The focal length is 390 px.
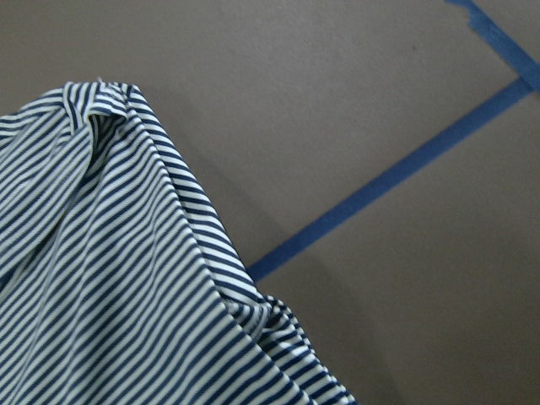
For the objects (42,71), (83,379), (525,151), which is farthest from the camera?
(42,71)

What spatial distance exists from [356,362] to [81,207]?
18.4 cm

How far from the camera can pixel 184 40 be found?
0.257 meters

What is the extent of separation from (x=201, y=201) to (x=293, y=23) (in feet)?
0.401

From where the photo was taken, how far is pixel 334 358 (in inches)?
7.83

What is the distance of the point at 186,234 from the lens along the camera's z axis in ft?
0.684

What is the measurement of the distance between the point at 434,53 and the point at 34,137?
0.260m

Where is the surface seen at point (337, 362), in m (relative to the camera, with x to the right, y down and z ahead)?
(0.034, 0.082, 0.198)

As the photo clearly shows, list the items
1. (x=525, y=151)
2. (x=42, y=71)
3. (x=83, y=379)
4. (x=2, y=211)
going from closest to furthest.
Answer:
(x=525, y=151)
(x=83, y=379)
(x=2, y=211)
(x=42, y=71)

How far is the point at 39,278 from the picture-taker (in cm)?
25.0

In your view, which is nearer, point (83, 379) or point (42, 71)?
point (83, 379)

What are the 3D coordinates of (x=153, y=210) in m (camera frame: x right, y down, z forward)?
(-0.068, 0.005, 0.224)

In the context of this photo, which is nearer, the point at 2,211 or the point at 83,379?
the point at 83,379

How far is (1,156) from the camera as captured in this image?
0.903ft

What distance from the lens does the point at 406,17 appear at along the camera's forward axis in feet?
0.721

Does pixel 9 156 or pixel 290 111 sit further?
pixel 9 156

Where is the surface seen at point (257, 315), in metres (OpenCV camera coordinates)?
(-0.007, 0.057, 0.193)

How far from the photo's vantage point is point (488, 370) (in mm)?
180

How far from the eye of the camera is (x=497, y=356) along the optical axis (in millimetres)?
180

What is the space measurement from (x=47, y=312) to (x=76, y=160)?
9.4 cm

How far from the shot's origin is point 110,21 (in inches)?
10.87

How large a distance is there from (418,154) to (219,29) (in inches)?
5.81

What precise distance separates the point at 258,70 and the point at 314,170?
0.073 metres
